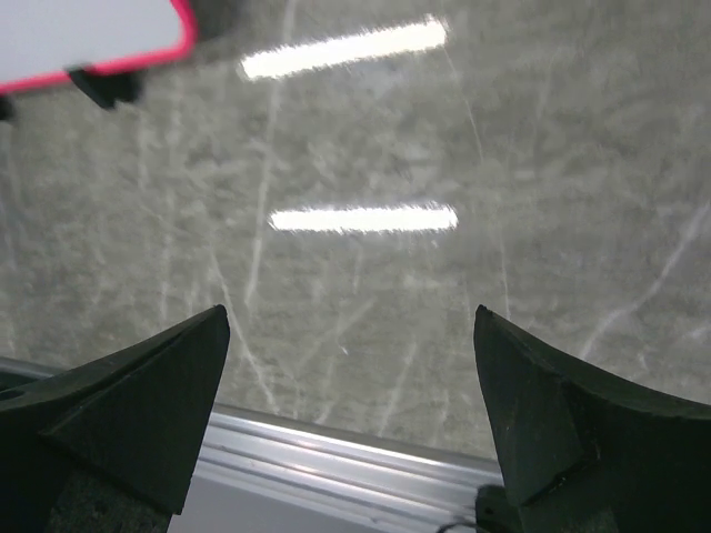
Tell me how far into the scene the aluminium rail near (x=333, y=466) sits, measured from the camera. [m] -> The camera is 0.361 m from the aluminium rail near (x=333, y=466).
is point (x=429, y=80) closer than 0.1 m to the camera -> No.
Estimate how far from the lens point (x=296, y=425) is. [m] -> Looks like 0.362 m.
distance camera point (x=281, y=139)
[m] -> Around 0.268 m.
How far off is the aluminium rail near (x=333, y=466) from point (x=244, y=300)? [m] -> 0.158 m or so.
